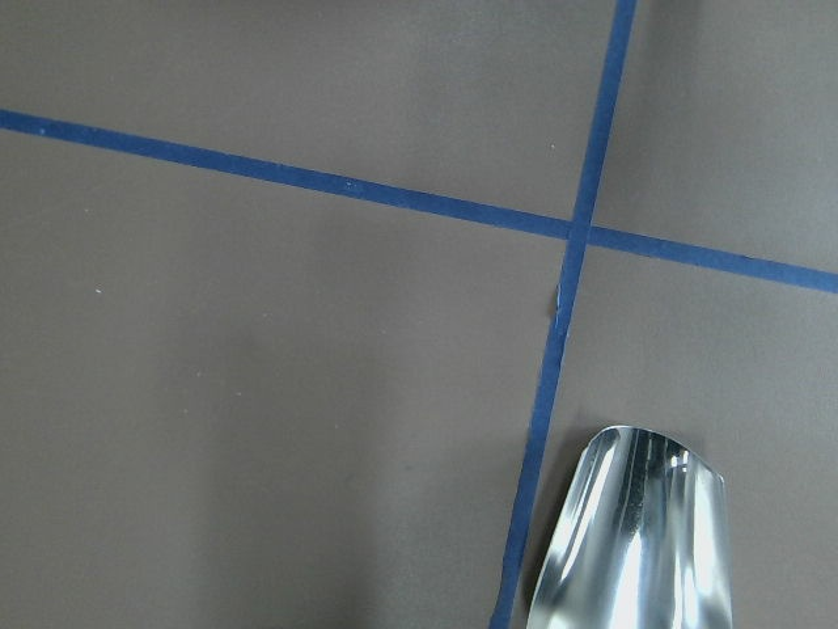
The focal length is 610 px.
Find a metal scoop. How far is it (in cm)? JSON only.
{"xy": [656, 514], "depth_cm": 30.7}
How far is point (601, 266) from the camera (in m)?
0.319
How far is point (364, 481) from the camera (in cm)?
31.9
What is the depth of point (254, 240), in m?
0.319
